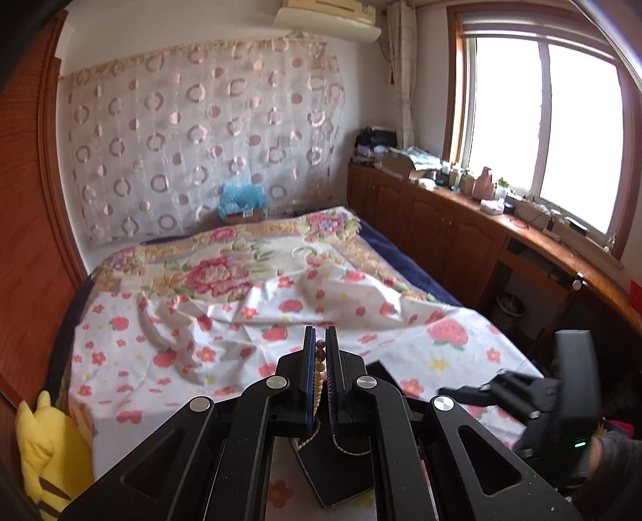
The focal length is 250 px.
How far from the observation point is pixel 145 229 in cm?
156.6

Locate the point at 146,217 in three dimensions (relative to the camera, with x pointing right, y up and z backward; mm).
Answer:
(-1343, 428, -1523)

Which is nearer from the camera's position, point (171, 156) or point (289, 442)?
point (289, 442)

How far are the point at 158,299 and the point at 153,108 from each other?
1411 mm

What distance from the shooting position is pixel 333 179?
2089mm

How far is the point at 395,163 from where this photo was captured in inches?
63.49

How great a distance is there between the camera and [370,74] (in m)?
1.651

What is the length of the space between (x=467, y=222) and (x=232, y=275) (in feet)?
4.098

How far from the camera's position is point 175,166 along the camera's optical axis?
1.459m

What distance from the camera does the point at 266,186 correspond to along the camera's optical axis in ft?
6.188

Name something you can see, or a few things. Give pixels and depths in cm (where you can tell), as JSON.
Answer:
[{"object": "pearl necklace", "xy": [319, 374]}, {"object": "box", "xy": [333, 477], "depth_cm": 19.3}]

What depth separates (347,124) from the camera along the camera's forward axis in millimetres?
1859

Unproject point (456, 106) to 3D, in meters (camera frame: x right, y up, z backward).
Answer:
(1.026, 1.258, -1.342)

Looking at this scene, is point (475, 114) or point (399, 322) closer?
point (399, 322)

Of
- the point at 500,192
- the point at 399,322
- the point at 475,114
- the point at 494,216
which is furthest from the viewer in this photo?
the point at 475,114

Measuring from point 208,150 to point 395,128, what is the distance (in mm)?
1561

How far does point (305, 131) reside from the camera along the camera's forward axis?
1739 millimetres

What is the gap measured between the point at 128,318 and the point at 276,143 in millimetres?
1620
